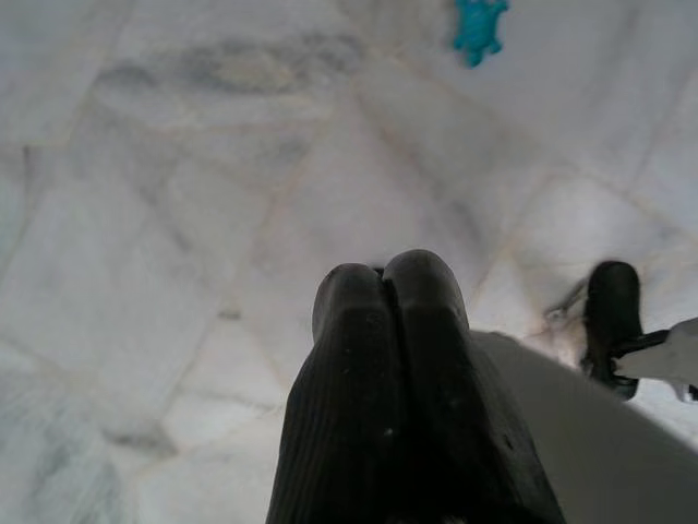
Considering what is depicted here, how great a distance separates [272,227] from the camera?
62.7cm

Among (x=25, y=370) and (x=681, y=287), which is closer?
(x=681, y=287)

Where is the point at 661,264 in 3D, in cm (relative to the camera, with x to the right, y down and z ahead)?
(42.8, 0.4, 60.7)

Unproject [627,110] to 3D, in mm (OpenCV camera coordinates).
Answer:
(372, -205, 593)

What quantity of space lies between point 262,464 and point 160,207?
0.406m

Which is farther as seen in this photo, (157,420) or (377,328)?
(157,420)

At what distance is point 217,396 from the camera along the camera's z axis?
0.651m

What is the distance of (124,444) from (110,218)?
1.117ft

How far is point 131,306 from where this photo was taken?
647 mm

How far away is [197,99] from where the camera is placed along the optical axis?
0.620 meters

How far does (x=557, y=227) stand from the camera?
609 mm

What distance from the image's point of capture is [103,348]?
0.654 meters

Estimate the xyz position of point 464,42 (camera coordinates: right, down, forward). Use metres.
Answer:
(0.147, -0.290, 0.578)

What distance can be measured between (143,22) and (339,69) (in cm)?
28.8

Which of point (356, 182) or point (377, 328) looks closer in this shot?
point (377, 328)

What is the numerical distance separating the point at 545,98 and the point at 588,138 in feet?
0.260

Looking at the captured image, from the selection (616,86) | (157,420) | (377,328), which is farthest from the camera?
(157,420)

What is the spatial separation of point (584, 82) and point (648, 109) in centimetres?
9.5

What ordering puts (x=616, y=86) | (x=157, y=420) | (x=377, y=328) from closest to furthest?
1. (x=377, y=328)
2. (x=616, y=86)
3. (x=157, y=420)

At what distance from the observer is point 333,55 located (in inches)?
23.78

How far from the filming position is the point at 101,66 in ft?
2.057

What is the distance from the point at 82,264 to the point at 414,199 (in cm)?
49.5

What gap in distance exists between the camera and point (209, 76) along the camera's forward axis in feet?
2.023
